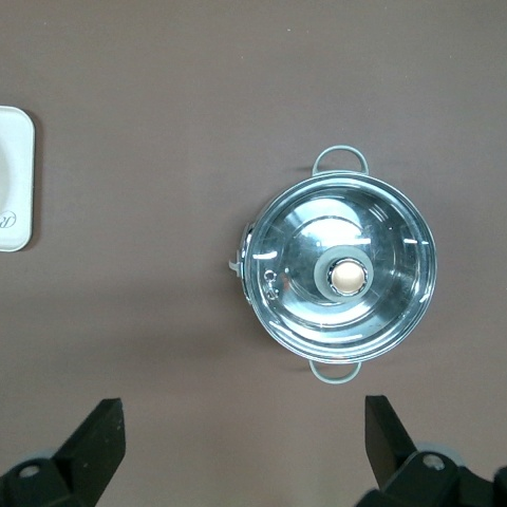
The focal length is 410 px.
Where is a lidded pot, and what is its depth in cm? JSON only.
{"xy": [338, 270], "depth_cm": 50.5}
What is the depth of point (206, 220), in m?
0.636
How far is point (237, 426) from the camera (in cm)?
66.5
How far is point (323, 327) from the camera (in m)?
0.613
